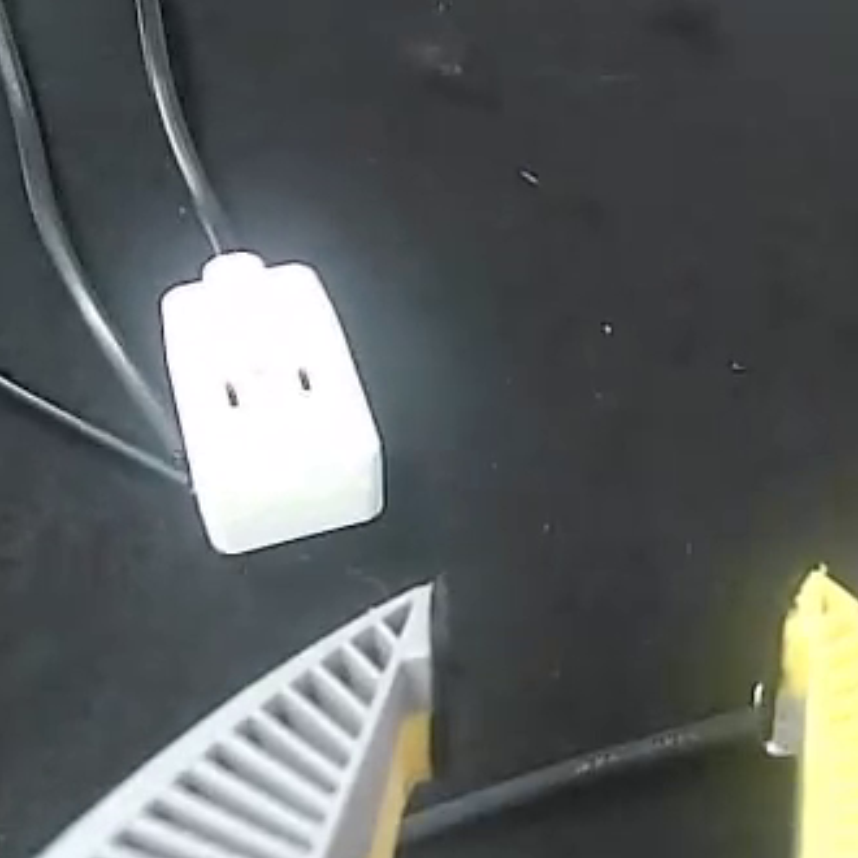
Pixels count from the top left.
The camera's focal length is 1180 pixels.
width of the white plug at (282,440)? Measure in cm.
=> roughly 2.8 cm
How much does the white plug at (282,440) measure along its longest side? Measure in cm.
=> roughly 5.0 cm
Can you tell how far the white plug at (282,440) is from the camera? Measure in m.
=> roughly 0.187 m
